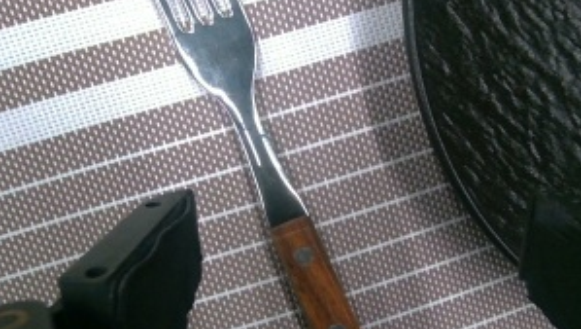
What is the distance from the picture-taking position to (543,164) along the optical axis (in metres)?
0.125

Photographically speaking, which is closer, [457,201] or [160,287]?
[160,287]

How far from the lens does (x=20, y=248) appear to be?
5.46 inches

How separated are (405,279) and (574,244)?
0.074m

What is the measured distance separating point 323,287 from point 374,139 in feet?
0.165

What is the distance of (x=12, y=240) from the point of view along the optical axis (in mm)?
138

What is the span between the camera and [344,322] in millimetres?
133

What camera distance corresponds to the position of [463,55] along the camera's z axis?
0.119 m

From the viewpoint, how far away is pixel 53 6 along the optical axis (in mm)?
133

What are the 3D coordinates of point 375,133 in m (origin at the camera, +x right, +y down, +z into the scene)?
(0.028, -0.010, 0.138)

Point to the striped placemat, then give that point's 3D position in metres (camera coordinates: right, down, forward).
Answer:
(59, 98), at (-0.070, -0.020, 0.135)

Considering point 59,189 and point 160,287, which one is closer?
point 160,287

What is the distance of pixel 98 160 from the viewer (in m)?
0.137

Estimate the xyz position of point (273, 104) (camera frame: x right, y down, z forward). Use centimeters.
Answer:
(-0.5, -1.9, 13.6)

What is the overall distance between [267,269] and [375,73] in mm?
74

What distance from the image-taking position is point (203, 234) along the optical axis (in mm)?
139

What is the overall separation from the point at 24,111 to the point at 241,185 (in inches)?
2.72
